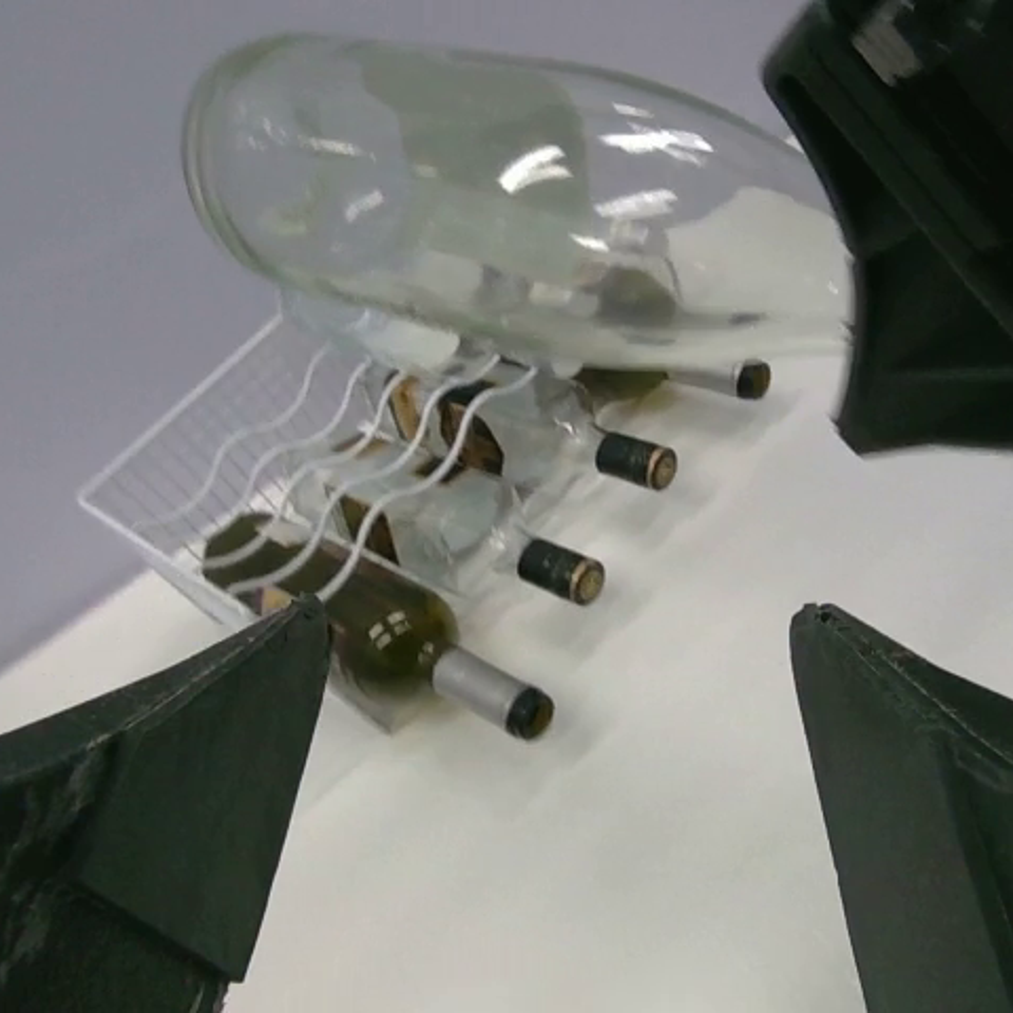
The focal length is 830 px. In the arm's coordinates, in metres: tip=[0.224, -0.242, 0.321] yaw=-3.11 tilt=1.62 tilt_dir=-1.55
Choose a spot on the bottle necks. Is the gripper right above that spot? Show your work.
Bottle necks: at (484, 686)
Where the gripper would land: (776, 1005)
Error right in the picture ≈ -0.127 m
Error up in the picture ≈ 0.148 m
Picture right, in the arm's axes = (cos(yaw), sin(yaw)) = (cos(-3.11), sin(-3.11)) = (-1.000, -0.032)
Picture up, in the arm's axes = (-sin(yaw), cos(yaw)) = (0.032, -1.000)
Move = error right · picture right + error up · picture up = -0.127 · (-1.000, -0.032) + 0.148 · (0.032, -1.000) = (0.132, -0.144) m
New position = tip + move = (0.224, -0.242) + (0.132, -0.144) = (0.356, -0.386) m
Length of the move = √(0.132² + (-0.144)²) = 0.195 m
Lined up (within 0.02 m)? 0.195 ≥ 0.02, so no
